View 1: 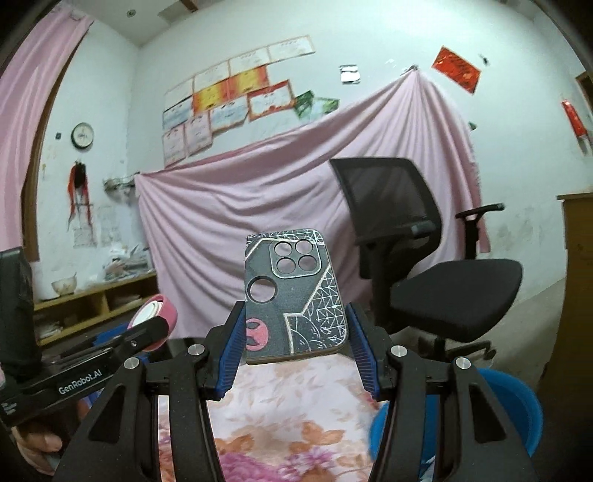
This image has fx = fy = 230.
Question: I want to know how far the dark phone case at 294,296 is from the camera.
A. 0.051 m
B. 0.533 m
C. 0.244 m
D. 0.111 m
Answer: D

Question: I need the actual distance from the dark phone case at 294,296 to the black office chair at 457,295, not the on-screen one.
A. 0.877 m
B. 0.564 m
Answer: B

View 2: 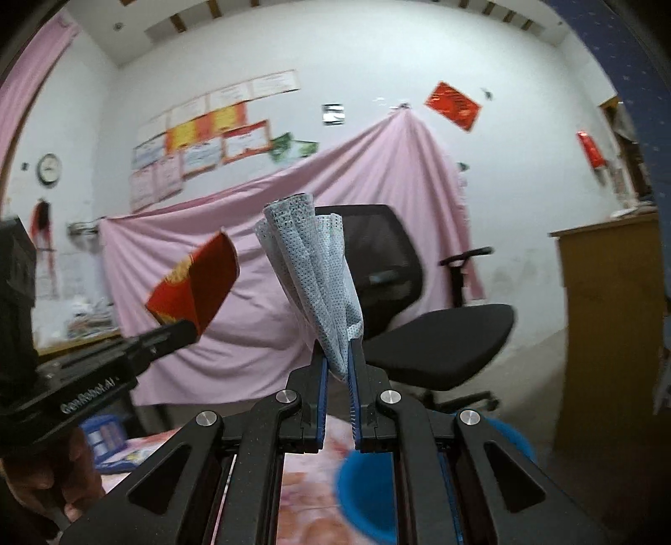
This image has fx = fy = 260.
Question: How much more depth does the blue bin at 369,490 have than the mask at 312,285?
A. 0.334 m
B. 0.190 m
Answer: B

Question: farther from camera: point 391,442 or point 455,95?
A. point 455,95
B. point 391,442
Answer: A

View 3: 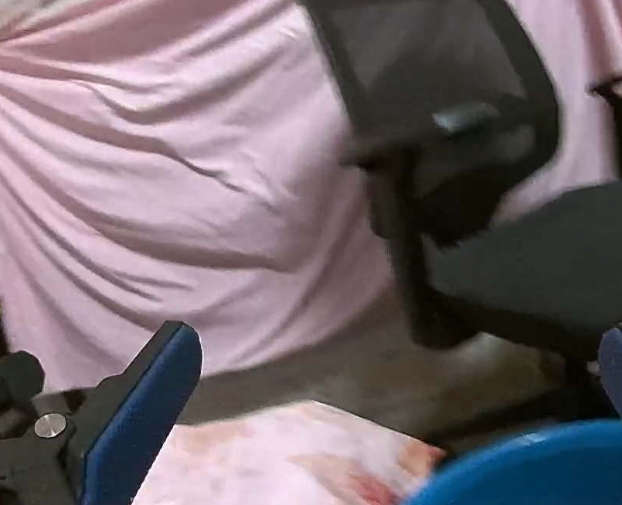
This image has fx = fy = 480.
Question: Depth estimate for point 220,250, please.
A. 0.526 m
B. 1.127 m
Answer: B

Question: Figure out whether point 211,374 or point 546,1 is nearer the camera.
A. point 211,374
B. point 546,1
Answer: B

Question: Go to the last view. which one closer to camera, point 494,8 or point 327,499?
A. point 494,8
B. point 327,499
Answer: B

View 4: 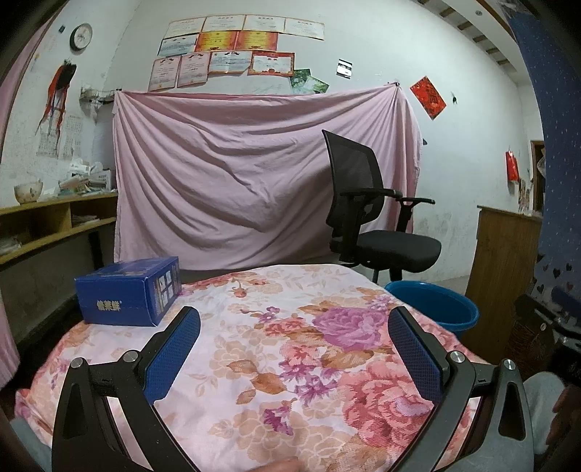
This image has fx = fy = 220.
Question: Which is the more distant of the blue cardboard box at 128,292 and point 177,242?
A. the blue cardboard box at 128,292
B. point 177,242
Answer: B

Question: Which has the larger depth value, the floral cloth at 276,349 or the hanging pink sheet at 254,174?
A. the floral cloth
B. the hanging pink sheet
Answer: B

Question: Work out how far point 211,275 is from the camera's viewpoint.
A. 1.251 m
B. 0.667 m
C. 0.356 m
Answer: A

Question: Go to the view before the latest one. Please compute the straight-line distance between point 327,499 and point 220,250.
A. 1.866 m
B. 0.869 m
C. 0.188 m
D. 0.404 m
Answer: B

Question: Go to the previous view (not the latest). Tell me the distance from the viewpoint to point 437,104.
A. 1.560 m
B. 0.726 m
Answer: B

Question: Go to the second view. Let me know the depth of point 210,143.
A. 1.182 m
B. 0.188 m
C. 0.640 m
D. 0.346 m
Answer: A

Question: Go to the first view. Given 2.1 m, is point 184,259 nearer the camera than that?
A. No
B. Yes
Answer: B

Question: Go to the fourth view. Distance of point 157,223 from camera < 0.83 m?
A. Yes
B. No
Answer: B

